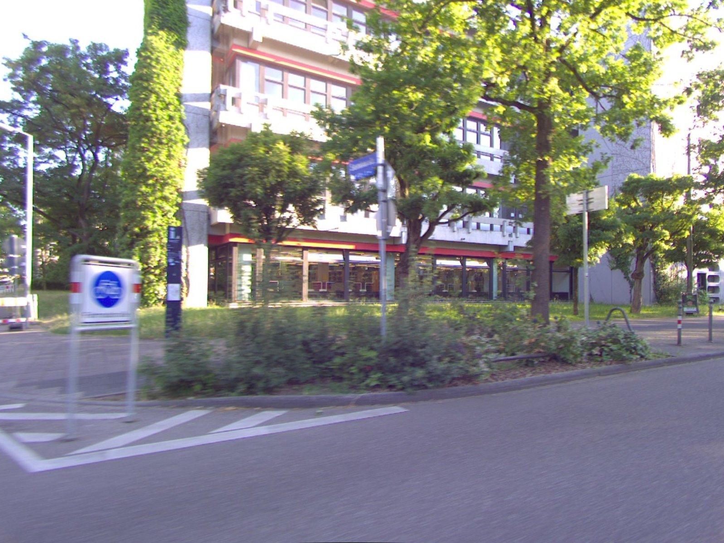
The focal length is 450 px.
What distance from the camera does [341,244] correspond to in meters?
23.3

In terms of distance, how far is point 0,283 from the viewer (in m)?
41.3

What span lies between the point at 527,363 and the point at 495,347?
2.84 ft

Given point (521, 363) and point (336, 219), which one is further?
point (336, 219)

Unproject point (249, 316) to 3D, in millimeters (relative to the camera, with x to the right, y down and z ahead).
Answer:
(-1592, 606, 6273)

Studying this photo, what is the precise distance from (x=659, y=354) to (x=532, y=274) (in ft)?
8.95

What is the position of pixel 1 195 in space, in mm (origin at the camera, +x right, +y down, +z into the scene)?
(-22718, -4615, 27682)

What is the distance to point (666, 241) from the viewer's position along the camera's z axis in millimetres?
25694

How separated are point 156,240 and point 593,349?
16.4 meters

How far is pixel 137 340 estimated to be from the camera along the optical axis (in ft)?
34.4

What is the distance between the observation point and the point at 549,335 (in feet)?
25.5

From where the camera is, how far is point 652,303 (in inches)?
1022

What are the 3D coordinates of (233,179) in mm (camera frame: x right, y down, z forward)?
(-3270, -2240, 11283)

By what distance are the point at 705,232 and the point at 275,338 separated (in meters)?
27.0

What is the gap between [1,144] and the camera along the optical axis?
84.4 ft

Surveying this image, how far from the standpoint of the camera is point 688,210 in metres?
20.2

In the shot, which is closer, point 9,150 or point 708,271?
point 9,150

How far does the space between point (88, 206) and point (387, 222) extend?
1381 inches

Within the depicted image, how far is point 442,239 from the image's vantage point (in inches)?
1060

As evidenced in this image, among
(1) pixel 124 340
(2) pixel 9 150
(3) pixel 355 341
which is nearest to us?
(3) pixel 355 341

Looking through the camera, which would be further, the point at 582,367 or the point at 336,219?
the point at 336,219

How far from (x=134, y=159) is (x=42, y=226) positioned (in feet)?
43.2

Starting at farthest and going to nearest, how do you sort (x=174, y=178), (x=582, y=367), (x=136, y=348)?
(x=174, y=178), (x=136, y=348), (x=582, y=367)
